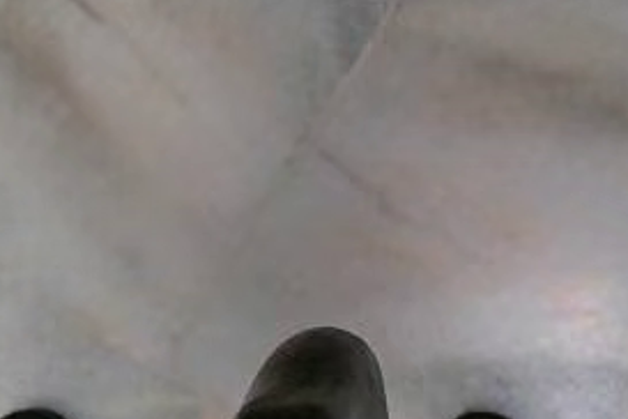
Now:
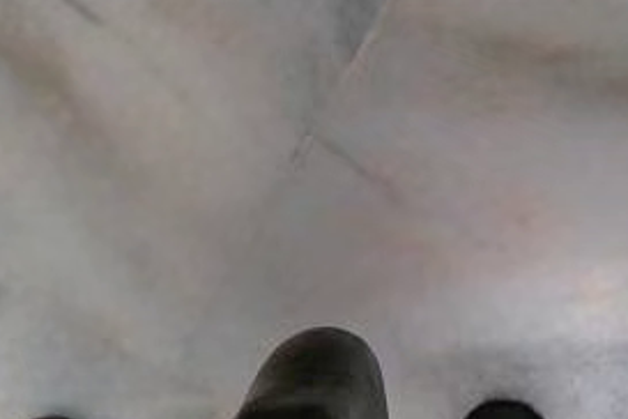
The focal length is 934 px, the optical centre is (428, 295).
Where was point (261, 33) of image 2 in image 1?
[261, 39]
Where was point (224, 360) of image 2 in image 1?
[209, 360]
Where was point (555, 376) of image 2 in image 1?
[536, 391]
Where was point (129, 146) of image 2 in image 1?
[125, 144]
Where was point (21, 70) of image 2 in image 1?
[21, 63]
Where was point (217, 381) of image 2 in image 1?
[201, 380]
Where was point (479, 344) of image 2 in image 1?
[463, 356]
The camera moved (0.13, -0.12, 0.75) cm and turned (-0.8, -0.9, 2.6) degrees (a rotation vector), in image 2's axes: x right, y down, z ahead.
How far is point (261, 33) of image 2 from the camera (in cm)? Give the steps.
In image 1: (261, 39)
Lens distortion: small
With the camera's turn undone = (261, 39) rotated by (0.8, 0.9, -2.6) degrees = (264, 33)
Disparity in x = 264 − 261 = 3 px, too small to triangulate
Depth ≈ 66.6 cm
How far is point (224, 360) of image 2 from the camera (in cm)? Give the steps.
In image 1: (209, 360)
Lens distortion: small
With the camera's turn undone = (209, 360) rotated by (0.8, 0.9, -2.6) degrees = (227, 356)
Disparity in y = 356 − 360 = -4 px, too small to triangulate
Depth ≈ 65.3 cm
